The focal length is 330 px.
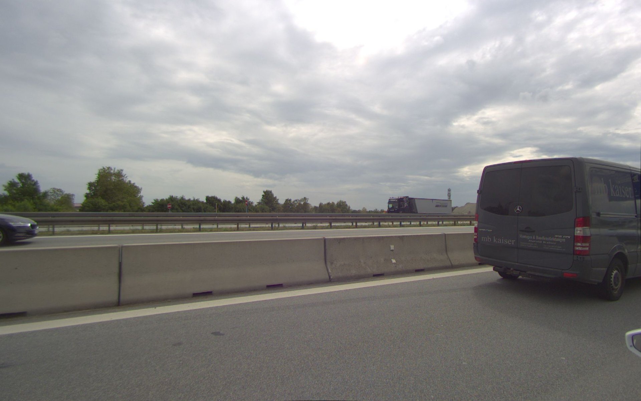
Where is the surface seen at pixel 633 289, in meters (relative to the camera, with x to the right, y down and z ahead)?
(5.79, 1.56, 6.13)

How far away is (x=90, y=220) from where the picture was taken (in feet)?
47.8

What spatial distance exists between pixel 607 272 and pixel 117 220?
17.1 m

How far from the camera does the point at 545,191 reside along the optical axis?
4612mm

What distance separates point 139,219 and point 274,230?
20.9 ft

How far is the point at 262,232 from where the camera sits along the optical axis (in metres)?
15.9

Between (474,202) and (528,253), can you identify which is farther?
(474,202)

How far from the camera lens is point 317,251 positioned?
655 centimetres

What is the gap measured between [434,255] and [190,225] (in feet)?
53.5

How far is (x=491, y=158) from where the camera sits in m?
5.12

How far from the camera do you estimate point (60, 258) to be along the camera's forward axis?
456 cm

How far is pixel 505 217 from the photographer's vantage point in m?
4.83

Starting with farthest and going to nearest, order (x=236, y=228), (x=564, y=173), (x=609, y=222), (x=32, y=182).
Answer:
1. (x=32, y=182)
2. (x=236, y=228)
3. (x=609, y=222)
4. (x=564, y=173)

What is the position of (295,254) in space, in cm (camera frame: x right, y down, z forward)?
(-52, 94, 629)

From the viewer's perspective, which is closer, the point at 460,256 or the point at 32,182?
the point at 460,256

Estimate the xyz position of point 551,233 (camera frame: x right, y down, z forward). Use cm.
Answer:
(320, 40, 460)

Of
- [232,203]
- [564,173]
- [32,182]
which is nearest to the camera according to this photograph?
[564,173]

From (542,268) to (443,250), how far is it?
5.05 feet

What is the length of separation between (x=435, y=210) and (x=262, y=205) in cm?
7263

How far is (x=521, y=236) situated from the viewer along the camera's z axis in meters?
4.65

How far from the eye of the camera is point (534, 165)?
4.66 m

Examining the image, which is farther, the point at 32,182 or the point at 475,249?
the point at 32,182

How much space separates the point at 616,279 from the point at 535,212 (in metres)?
4.24
